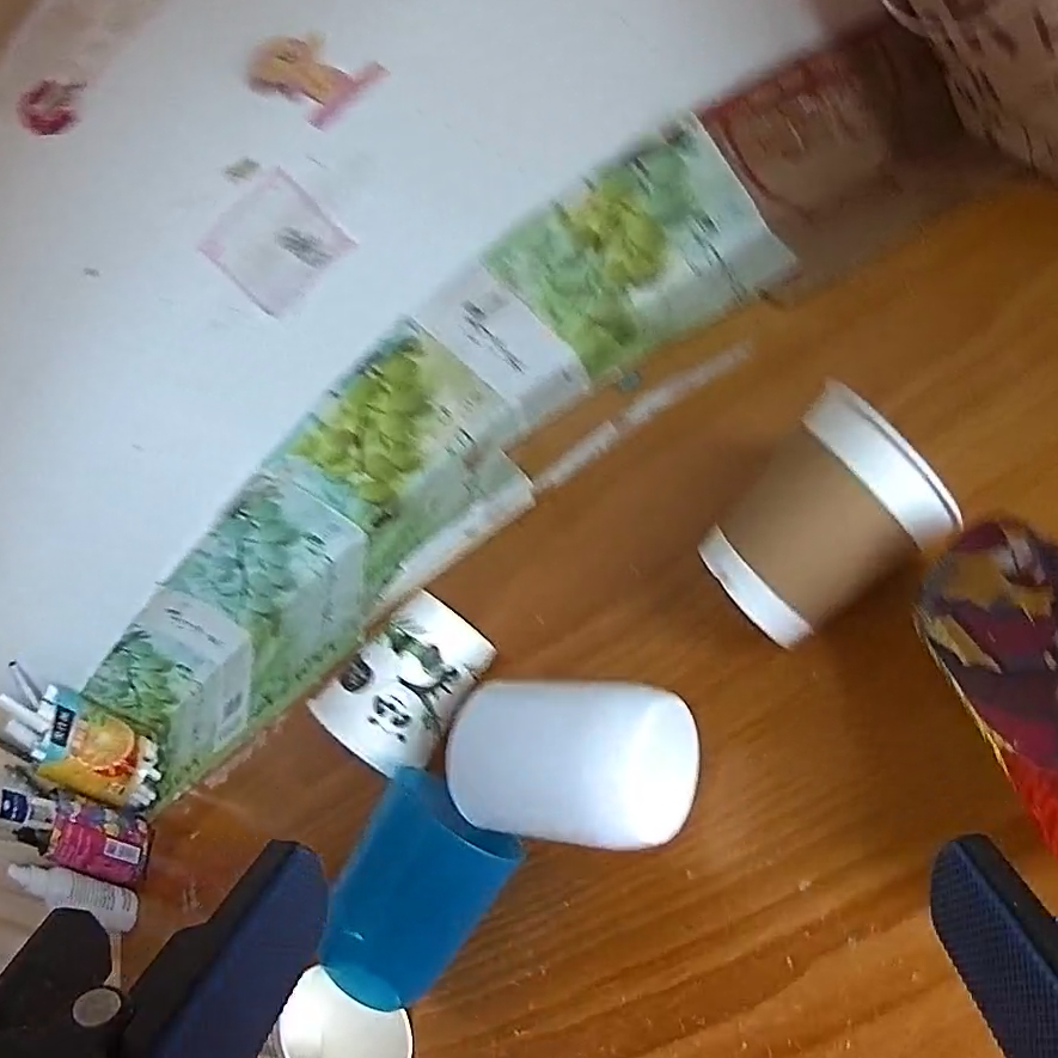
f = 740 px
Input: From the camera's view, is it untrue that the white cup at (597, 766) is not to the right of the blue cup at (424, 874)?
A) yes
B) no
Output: A
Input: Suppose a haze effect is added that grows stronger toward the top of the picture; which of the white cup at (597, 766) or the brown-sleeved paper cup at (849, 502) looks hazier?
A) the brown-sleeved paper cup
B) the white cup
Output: A
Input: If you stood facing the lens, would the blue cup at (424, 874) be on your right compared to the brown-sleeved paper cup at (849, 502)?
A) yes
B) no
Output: A
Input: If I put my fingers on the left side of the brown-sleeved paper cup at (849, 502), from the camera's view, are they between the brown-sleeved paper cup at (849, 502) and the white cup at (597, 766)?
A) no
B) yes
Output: B
